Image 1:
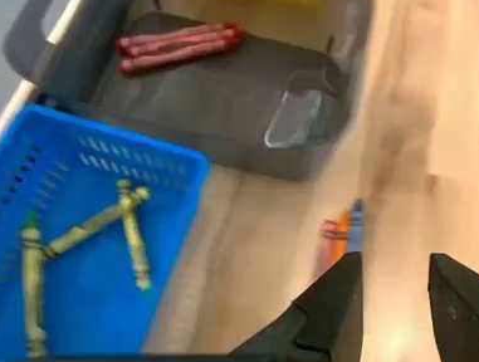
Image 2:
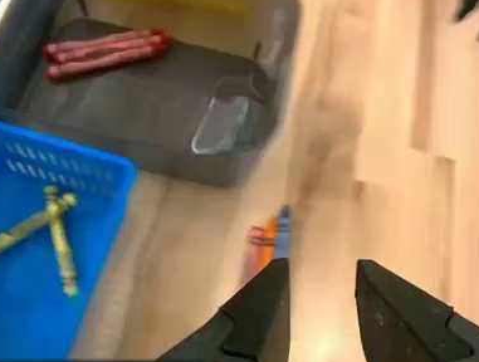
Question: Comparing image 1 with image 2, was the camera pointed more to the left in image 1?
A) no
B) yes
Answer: B) yes

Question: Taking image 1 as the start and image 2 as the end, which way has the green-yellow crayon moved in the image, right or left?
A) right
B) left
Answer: B) left

